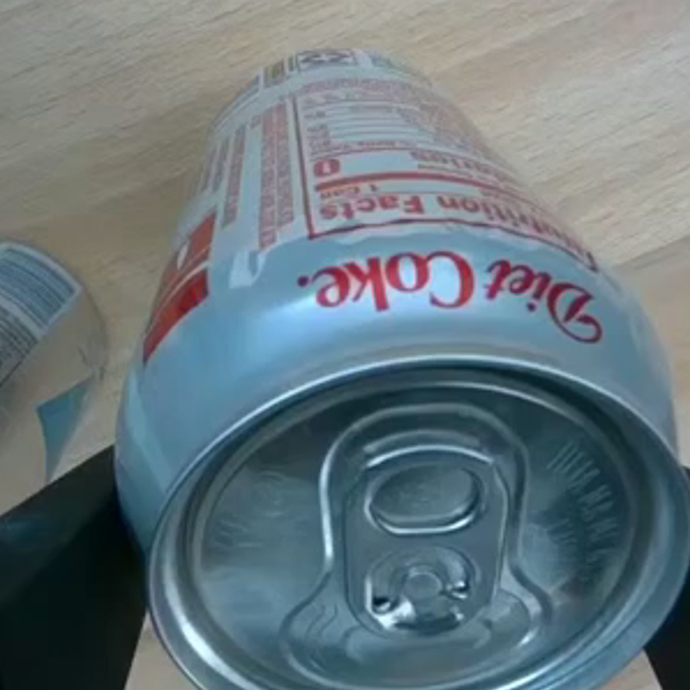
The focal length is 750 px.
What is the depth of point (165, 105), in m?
0.178
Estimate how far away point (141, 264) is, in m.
0.189
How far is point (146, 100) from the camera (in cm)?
17.7
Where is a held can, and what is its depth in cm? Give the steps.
Location: (411, 418)
Edge pixels: (118, 447), (658, 344)
Span in the image = √((658 − 118)² + (447 − 344)²) = 550 px
True span ≈ 6.1 cm
Distance = focal length × true span ÷ span in the image = 750 × 6.1 ÷ 550 = 8.3 cm
